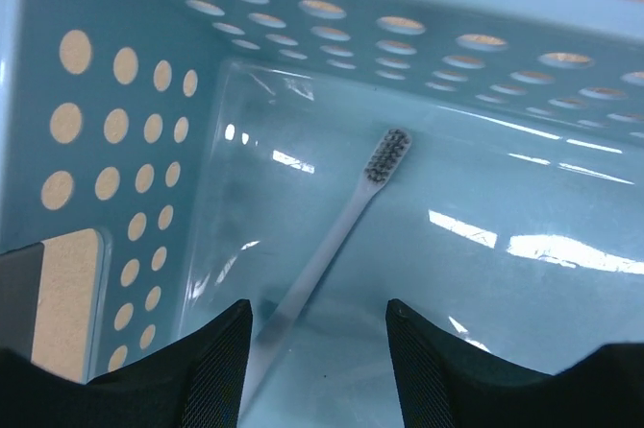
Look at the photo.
Is my end effector aligned on the pale toothbrush inside 33 mm? Reply YES or NO. Answer: NO
Would the pale toothbrush remain out ahead of the end effector after it moves 60 mm forward? Reply YES or NO. Answer: NO
How much does the wrist need to advance for the fingertips to be even with the perforated blue plastic basket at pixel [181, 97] (mm)? Digits only. Answer: 34
teleop check: sideways distance from claw to the perforated blue plastic basket (mm)? Digits only. Count right as positive. Answer: -42
